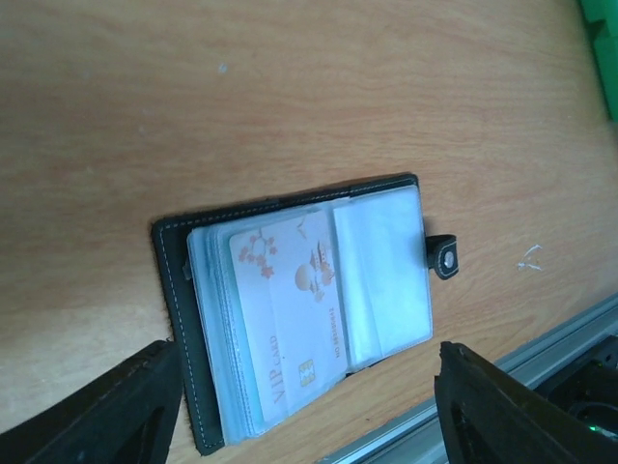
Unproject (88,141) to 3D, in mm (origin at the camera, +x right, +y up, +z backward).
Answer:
(-77, 31, -133)

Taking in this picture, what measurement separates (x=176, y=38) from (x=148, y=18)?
1.1 cm

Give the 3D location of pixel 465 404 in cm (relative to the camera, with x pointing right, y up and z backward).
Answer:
(3.2, -3.5, -7.5)

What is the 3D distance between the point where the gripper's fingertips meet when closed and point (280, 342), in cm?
7.6

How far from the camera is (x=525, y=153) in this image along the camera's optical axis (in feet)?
1.020

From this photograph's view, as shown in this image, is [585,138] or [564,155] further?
[585,138]

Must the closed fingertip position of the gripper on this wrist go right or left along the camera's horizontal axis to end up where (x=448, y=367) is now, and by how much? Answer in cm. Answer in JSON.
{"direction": "right", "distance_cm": 3.1}

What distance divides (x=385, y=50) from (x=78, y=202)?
6.86 inches

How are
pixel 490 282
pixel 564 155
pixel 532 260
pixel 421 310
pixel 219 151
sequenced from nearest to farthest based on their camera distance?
pixel 219 151 → pixel 421 310 → pixel 490 282 → pixel 532 260 → pixel 564 155

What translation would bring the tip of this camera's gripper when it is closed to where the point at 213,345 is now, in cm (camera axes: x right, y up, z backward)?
(-3.8, -1.4, -5.9)

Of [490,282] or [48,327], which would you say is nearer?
[48,327]

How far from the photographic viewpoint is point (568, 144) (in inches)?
14.02

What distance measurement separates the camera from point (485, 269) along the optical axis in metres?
0.287

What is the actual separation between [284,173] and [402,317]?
0.108 m

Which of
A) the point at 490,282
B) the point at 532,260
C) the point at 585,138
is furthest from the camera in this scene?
the point at 585,138

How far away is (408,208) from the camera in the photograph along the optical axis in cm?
21.4

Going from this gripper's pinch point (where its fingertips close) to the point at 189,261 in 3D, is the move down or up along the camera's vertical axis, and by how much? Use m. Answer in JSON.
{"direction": "up", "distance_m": 0.021}

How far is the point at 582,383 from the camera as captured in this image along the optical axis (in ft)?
1.242

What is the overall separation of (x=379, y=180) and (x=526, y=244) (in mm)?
189

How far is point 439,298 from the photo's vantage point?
25.7cm

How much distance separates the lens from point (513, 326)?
0.319 meters

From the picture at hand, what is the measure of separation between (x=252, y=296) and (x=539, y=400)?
11.3cm

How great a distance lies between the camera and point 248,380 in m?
0.160

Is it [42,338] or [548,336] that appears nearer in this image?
[42,338]

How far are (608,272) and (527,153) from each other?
24.8cm

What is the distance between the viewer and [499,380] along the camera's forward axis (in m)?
0.072

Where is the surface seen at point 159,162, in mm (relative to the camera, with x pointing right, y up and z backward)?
(-57, 26, -147)
